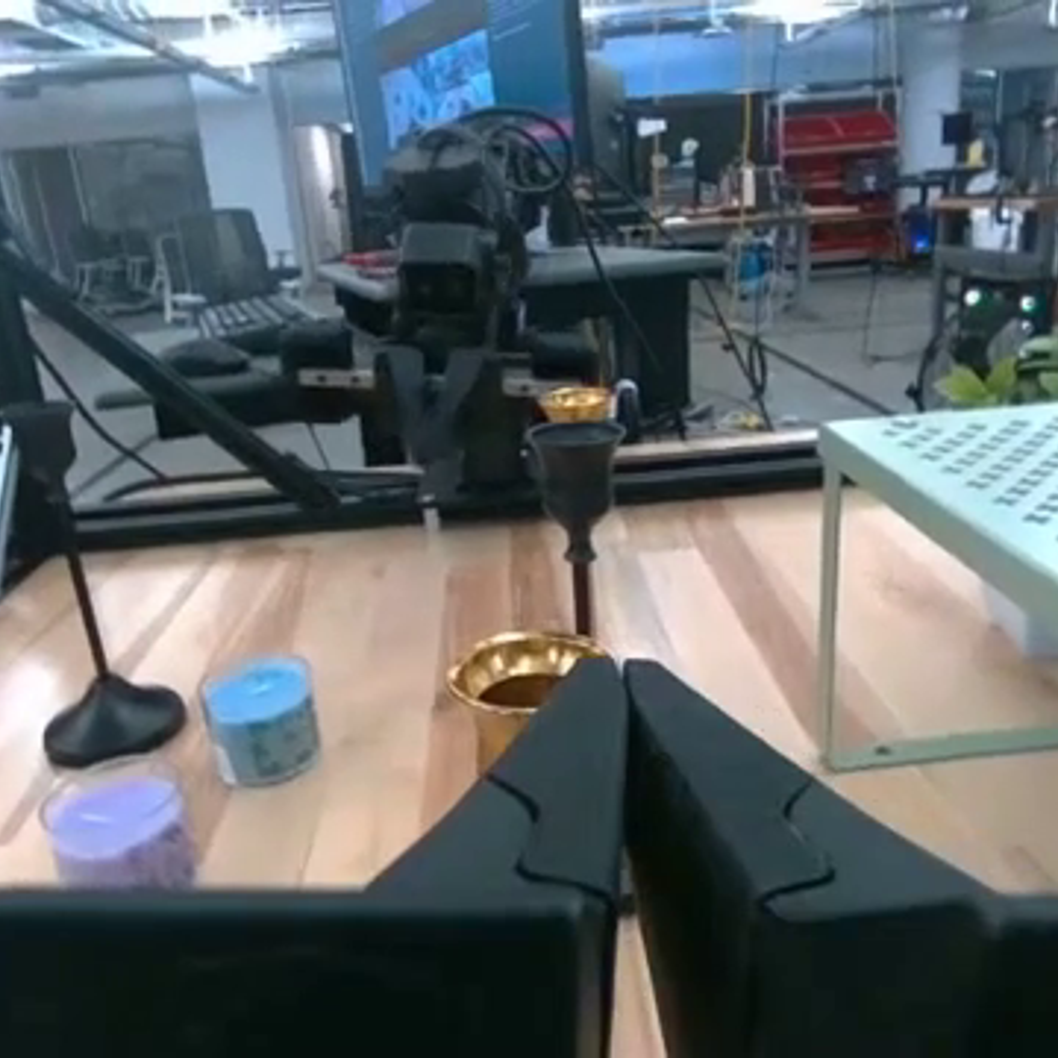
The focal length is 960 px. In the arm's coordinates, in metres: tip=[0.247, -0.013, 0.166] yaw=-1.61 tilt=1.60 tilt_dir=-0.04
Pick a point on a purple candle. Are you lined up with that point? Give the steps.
Purple candle: at (113, 818)
Going straight down, the gripper lands: below the picture
Error right in the picture ≈ -0.178 m
Error up in the picture ≈ 0.202 m
Picture right, in the arm's axes = (cos(yaw), sin(yaw)) = (cos(-1.61), sin(-1.61)) = (-0.039, -0.999)
Picture up, in the arm's axes = (-sin(yaw), cos(yaw)) = (0.999, -0.039)
Move = error right · picture right + error up · picture up = -0.178 · (-0.039, -0.999) + 0.202 · (0.999, -0.039) = (0.209, 0.170) m
New position = tip + move = (0.247, -0.013) + (0.209, 0.170) = (0.456, 0.157) m
Distance to move = √(0.209² + 0.170²) = 0.269 m
Lined up (within 0.02 m)? 0.269 ≥ 0.02, so no
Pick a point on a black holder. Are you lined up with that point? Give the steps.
Black holder: at (127, 718)
Going straight down, the gripper lands: below the picture
Error right in the picture ≈ -0.221 m
Error up in the picture ≈ 0.313 m
Picture right, in the arm's axes = (cos(yaw), sin(yaw)) = (cos(-1.61), sin(-1.61)) = (-0.039, -0.999)
Picture up, in the arm's axes = (-sin(yaw), cos(yaw)) = (0.999, -0.039)
Move = error right · picture right + error up · picture up = -0.221 · (-0.039, -0.999) + 0.313 · (0.999, -0.039) = (0.321, 0.209) m
New position = tip + move = (0.247, -0.013) + (0.321, 0.209) = (0.568, 0.196) m
Distance to move = √(0.321² + 0.209²) = 0.383 m
Lined up (within 0.02 m)? 0.383 ≥ 0.02, so no
